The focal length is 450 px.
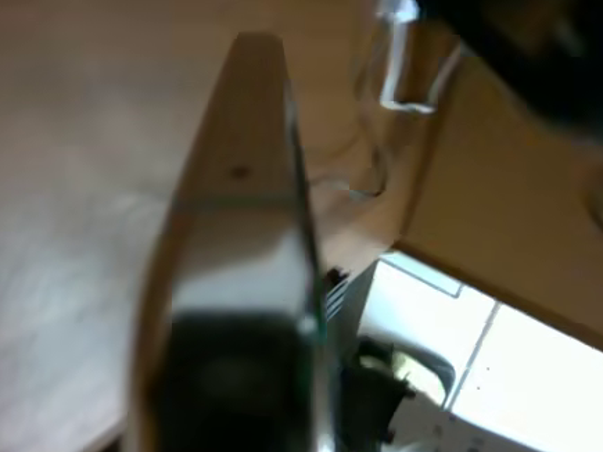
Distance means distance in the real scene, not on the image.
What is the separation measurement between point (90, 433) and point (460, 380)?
2698 mm

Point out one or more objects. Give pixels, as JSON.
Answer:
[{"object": "phone", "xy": [239, 232]}]

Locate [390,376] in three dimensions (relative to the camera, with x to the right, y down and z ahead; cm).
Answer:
(8.5, 14.7, 45.0)

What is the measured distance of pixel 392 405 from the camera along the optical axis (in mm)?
422

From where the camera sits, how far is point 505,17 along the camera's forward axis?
0.546 feet

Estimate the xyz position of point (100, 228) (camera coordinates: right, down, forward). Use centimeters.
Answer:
(-11.2, 0.1, 24.3)

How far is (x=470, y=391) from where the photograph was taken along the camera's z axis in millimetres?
2699

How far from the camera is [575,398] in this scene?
2.454 metres

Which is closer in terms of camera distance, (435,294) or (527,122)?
(527,122)

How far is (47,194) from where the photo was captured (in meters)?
0.207

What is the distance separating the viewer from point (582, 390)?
2.426 m

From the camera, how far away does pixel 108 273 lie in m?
0.261

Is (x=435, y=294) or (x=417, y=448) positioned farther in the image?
(x=435, y=294)

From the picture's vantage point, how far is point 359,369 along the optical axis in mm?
460

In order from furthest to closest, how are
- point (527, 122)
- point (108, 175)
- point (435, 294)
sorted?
point (435, 294), point (527, 122), point (108, 175)

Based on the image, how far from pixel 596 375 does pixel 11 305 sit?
279.4 centimetres

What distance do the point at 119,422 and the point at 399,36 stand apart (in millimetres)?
451

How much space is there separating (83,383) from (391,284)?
8.472 ft
